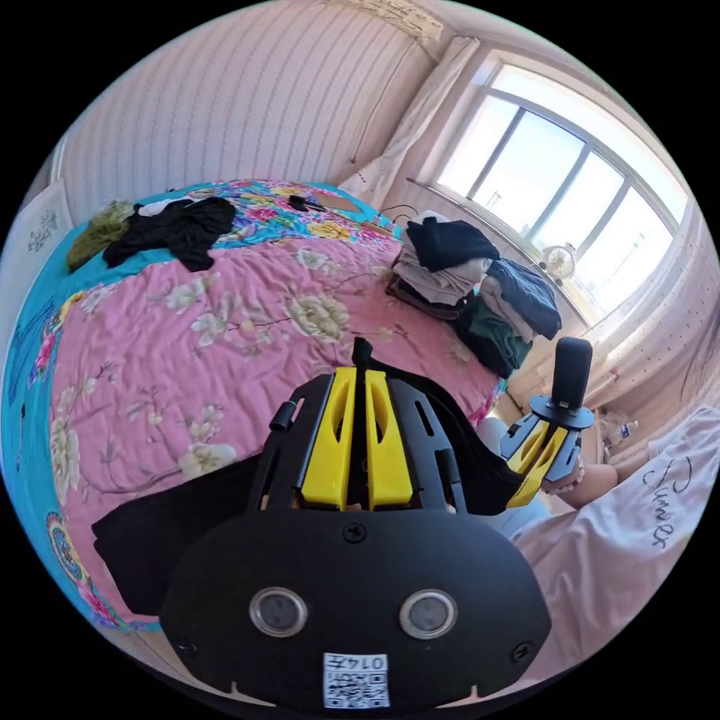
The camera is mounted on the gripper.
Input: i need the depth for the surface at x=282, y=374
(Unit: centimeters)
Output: 48.5 centimeters
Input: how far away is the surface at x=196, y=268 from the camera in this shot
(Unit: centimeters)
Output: 53.6 centimeters
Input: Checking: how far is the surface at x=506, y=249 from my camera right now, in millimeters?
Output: 1413 millimeters
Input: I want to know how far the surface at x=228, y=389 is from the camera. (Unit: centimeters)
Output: 41.1 centimeters
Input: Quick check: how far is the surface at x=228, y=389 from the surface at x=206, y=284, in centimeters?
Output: 38.2 centimeters
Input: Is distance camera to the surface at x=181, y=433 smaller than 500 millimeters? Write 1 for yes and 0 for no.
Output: 1
